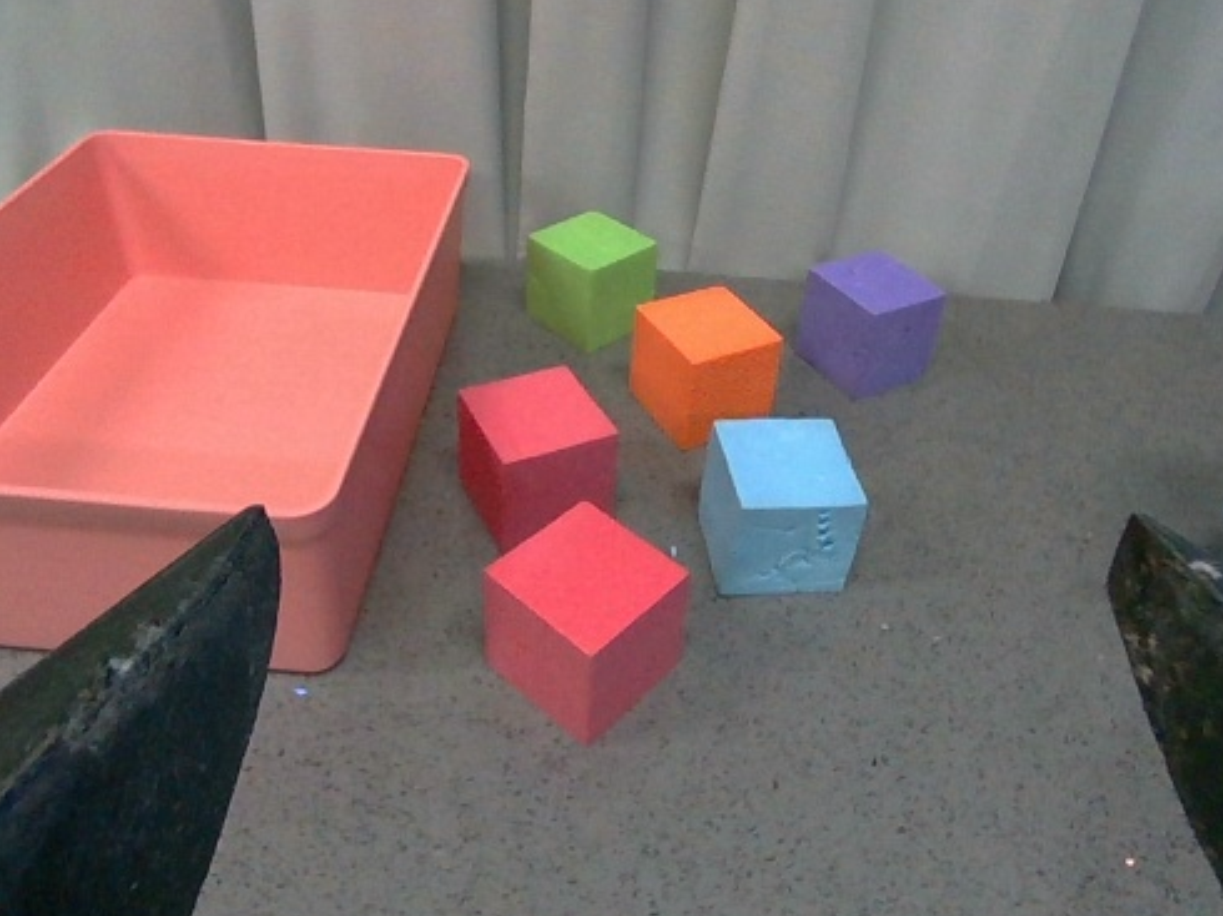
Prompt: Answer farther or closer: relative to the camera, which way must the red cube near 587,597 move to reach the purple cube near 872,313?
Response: Farther

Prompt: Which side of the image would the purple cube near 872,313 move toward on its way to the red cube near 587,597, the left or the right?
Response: Left

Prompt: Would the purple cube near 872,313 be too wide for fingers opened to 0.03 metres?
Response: Yes

